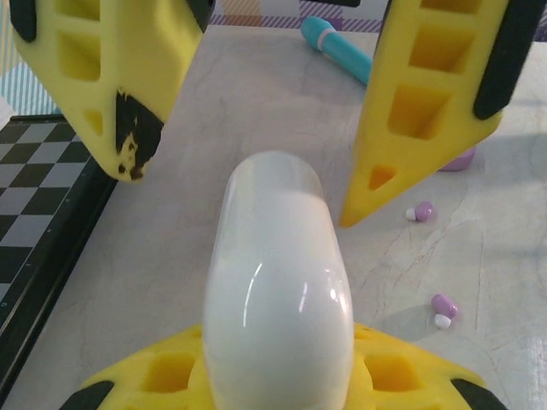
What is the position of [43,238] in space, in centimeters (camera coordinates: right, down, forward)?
(-22.6, 3.2, 37.0)

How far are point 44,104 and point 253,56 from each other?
353 millimetres

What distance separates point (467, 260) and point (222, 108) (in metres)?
0.380

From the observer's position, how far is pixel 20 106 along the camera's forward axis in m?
0.572

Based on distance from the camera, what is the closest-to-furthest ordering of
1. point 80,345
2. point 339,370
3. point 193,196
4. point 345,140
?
point 339,370, point 80,345, point 193,196, point 345,140

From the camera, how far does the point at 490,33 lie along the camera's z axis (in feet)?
0.219

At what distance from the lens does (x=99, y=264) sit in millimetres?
391

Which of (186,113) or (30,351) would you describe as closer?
(30,351)

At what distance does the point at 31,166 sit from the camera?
0.449 m

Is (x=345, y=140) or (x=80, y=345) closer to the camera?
(x=80, y=345)

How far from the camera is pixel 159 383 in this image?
67 millimetres

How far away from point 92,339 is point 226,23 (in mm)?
724

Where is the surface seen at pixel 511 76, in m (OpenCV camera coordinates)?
(0.044, -0.024, 0.069)

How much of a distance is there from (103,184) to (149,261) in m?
0.131

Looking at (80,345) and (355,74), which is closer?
(80,345)

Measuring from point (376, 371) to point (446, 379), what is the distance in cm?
1.3

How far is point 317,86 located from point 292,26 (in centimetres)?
29.8

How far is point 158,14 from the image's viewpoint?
96mm

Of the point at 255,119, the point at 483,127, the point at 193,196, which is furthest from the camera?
the point at 255,119

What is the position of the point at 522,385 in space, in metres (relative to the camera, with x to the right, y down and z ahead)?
(0.181, 0.131, 0.270)

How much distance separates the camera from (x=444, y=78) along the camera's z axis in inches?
2.77

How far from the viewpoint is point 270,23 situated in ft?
2.608

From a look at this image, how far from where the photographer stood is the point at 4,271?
348 mm
